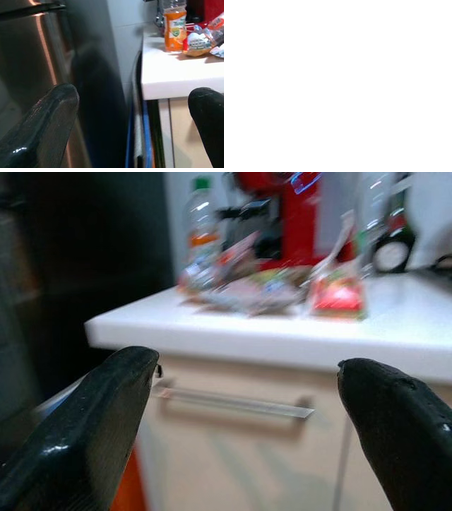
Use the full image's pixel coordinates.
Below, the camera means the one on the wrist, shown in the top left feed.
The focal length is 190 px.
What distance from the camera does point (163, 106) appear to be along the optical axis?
355 mm

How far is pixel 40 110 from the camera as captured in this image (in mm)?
72

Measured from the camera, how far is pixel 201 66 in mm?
347

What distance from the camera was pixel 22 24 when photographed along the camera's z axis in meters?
0.296

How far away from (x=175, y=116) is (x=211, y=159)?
29.1 cm

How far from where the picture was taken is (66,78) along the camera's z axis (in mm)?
327

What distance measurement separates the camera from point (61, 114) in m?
0.079

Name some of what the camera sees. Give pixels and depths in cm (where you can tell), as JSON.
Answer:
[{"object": "fridge", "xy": [16, 54]}, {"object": "orange juice bottle", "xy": [175, 26], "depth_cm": 44.4}]

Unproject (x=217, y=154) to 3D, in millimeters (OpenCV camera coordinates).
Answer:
(42, 28, 76)

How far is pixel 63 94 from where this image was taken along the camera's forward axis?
86 millimetres

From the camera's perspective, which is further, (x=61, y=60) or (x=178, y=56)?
(x=178, y=56)

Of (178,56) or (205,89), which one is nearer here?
(205,89)

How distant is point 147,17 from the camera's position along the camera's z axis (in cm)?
83.5

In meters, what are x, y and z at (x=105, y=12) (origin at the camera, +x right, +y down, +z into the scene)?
(-0.028, -0.291, 0.760)

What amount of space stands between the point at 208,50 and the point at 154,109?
0.525 ft

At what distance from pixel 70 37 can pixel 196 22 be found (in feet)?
1.504

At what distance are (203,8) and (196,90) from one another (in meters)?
0.609

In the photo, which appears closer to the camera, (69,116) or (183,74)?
(69,116)
